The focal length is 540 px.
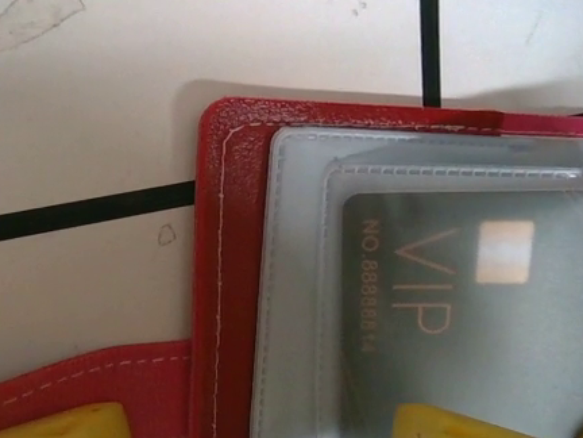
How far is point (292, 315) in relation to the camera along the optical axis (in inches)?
3.65

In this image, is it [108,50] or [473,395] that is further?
[473,395]

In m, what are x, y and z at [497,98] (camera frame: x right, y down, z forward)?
(0.039, -0.023, 0.106)

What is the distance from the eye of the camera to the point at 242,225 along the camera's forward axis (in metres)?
0.087

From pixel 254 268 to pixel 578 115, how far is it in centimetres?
7.6

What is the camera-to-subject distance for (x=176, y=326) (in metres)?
0.091

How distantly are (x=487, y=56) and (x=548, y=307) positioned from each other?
1.90 inches

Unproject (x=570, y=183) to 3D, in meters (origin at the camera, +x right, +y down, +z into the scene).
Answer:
(0.051, -0.007, 0.102)

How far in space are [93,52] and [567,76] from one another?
91 mm

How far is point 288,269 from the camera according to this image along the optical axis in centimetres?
9.1

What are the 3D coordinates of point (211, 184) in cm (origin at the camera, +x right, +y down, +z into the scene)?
(-1.3, -0.5, 8.4)

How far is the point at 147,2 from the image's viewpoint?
0.078 meters

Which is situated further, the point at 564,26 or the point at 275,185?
the point at 564,26

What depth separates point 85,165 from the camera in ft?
0.260

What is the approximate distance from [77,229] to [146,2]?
36 mm

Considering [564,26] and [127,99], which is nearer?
[127,99]

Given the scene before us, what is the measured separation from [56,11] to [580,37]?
0.098 m

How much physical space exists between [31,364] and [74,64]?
0.048 m

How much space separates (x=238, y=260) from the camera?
0.088m

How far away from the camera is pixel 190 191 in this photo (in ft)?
0.285

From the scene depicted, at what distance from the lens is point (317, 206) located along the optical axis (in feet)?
0.295
